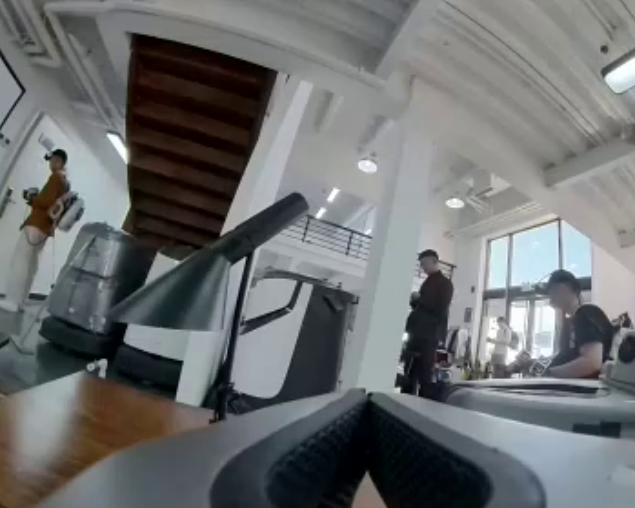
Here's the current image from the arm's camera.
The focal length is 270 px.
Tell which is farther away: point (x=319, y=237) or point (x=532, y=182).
point (x=319, y=237)
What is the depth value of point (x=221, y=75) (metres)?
about 2.05 metres
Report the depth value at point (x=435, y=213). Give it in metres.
about 7.29 metres
